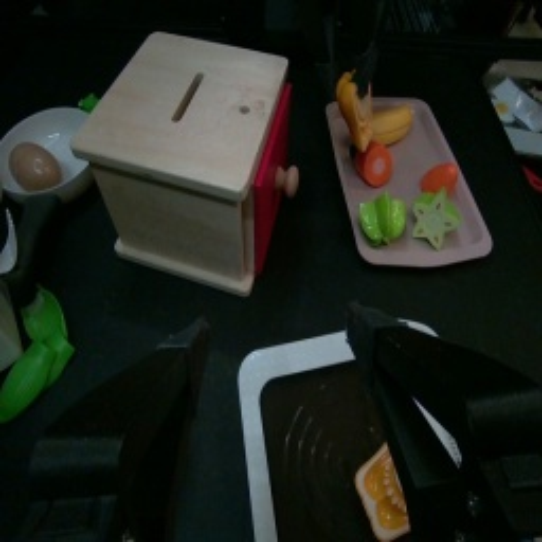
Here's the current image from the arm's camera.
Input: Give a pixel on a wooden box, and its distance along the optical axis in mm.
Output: (191, 149), 269 millimetres
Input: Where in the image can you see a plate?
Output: (265, 435)
